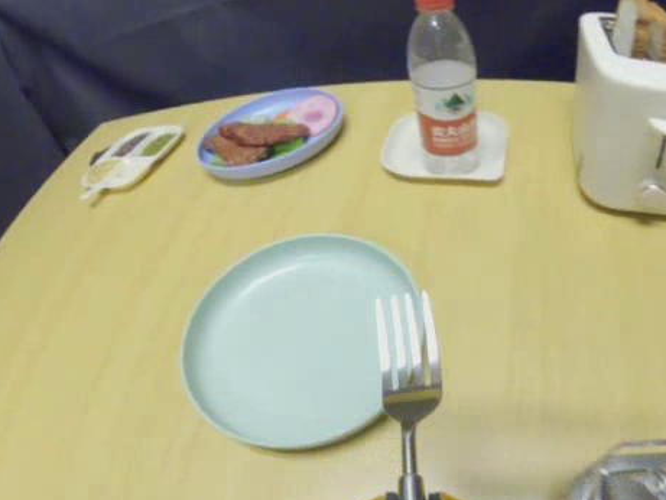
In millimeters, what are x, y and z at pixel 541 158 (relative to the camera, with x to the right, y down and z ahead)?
(228, -125, 480)

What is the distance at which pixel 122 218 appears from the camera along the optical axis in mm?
621

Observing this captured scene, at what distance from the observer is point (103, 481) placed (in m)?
0.323

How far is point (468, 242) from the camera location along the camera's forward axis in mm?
422

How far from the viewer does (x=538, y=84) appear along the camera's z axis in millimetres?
600

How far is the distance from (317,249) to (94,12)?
86.4cm

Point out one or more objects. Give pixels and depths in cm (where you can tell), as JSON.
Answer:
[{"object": "small white tray", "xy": [132, 158], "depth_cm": 70.6}, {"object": "water bottle", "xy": [442, 78]}, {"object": "pale green plate", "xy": [275, 346], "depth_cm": 38.7}, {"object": "metal fork", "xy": [408, 353]}, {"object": "white toaster", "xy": [647, 122], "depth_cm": 30.2}]

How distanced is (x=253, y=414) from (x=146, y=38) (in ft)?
2.853

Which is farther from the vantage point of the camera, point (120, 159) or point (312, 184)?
point (120, 159)

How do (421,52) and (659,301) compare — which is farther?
(421,52)

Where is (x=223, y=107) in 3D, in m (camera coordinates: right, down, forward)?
(-0.207, -0.295, 0.793)

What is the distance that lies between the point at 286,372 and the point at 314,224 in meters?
0.195

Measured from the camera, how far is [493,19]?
64.1 centimetres

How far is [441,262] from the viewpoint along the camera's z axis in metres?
0.413

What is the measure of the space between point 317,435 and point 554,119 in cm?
50.4

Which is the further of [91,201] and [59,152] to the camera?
[59,152]

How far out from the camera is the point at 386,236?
17.93 inches

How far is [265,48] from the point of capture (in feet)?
2.594
